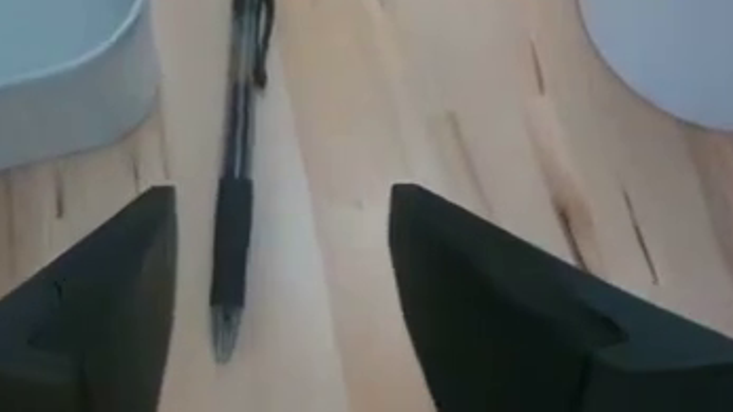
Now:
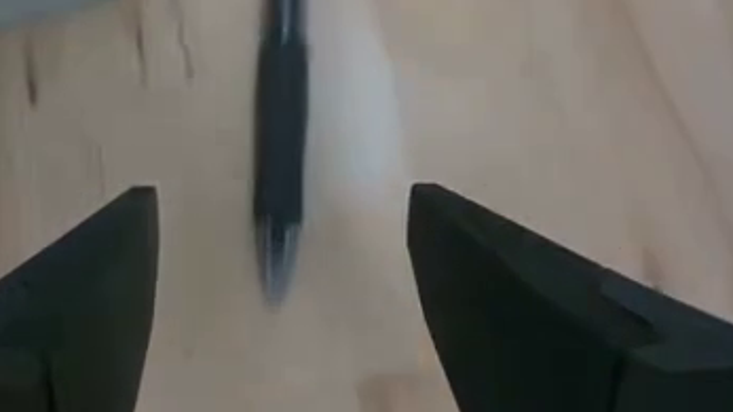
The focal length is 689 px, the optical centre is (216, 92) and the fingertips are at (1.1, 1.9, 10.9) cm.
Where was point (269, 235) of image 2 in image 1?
[220, 316]
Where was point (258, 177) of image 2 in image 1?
[214, 273]
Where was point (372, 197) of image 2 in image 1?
[293, 288]
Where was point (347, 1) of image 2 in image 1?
[279, 151]
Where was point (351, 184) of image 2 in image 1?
[279, 279]
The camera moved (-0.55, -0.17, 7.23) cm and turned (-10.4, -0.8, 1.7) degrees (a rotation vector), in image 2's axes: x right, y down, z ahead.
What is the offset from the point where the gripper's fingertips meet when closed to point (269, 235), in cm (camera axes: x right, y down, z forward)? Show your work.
Same point in image 1: (220, 316)
Lens distortion: small
With the camera's turn undone = (220, 316) rotated by (10.4, 0.8, -1.7) degrees = (234, 184)
Disparity in y = 184 − 235 = -51 px
Pixels from centre = 184 − 92 = 92 px
Depth = (focal length × move down − pixels from centre × move ahead) ÷ disparity = (689 × (-0.17) − 92 × 7.23) ÷ (-51) = (-117.13 − 665.16) ÷ (-51) = -782.29 ÷ (-51) = 15.3 cm
Right of the camera = (x − centre x) × depth ÷ focal length = (269 − 216) × 15.3 ÷ 689 = 1.2 cm
Down from the camera = (y − centre y) × depth ÷ focal length = (235 − 92) × 15.3 ÷ 689 = 3.2 cm
Offset = (right, down, depth) − fingertips = (1.2, 3.2, 15.3) − (1.1, 1.9, 10.9) = (0.1, 1.3, 4.4) cm
Between the fingers? no
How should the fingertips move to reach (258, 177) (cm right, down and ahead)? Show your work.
Same point in image 1: (214, 273)
Lens distortion: small
With the camera's turn undone = (214, 273) rotated by (10.4, 0.8, -1.7) degrees = (227, 144)
Disparity in y = 144 − 177 = -33 px
Pixels from centre = 144 − 92 = 52 px
Depth = (focal length × move down − pixels from centre × move ahead) ÷ disparity = (689 × (-0.17) − 52 × 7.23) ÷ (-33) = (-117.13 − 375.96) ÷ (-33) = -493.09 ÷ (-33) = 14.9 cm
Right of the camera = (x − centre x) × depth ÷ focal length = (258 − 216) × 14.9 ÷ 689 = 0.9 cm
Down from the camera = (y − centre y) × depth ÷ focal length = (177 − 92) × 14.9 ÷ 689 = 1.8 cm
Offset = (right, down, depth) − fingertips = (0.9, 1.8, 14.9) − (1.1, 1.9, 10.9) = (-0.2, -0.1, 4.0) cm
Between the fingers? no
